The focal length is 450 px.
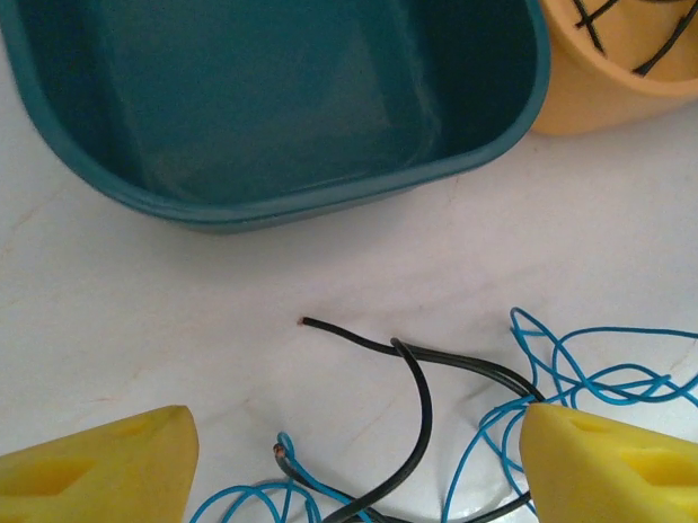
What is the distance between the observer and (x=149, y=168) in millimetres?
173

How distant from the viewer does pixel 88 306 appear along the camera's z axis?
0.539 ft

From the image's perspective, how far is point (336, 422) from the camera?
179 millimetres

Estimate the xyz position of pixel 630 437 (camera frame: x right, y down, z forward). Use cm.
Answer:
(4.7, 3.0, 7.3)

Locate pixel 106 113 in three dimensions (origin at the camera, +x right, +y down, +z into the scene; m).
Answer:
(-0.089, -0.055, 0.163)

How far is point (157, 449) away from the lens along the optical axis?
0.078 m

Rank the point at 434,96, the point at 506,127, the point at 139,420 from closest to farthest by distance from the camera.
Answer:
the point at 139,420
the point at 506,127
the point at 434,96

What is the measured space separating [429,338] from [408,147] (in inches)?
3.42

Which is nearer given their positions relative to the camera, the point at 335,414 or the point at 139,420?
the point at 139,420

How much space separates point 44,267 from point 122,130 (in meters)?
0.059

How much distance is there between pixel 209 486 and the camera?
0.164 meters

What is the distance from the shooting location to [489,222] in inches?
8.27

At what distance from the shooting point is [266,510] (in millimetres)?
167

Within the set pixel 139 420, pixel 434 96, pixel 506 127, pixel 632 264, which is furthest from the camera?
pixel 632 264

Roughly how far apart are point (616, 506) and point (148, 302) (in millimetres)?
158

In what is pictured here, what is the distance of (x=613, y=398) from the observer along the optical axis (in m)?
0.211

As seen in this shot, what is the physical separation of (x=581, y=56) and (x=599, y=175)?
0.299 feet

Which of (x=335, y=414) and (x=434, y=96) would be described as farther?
(x=434, y=96)

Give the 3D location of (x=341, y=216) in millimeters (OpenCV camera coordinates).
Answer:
(-3, -19, 193)

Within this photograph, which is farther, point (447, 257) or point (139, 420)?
point (447, 257)

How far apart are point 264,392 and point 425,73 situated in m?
0.159

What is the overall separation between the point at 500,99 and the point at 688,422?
189 mm

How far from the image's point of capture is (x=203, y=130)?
0.599 feet
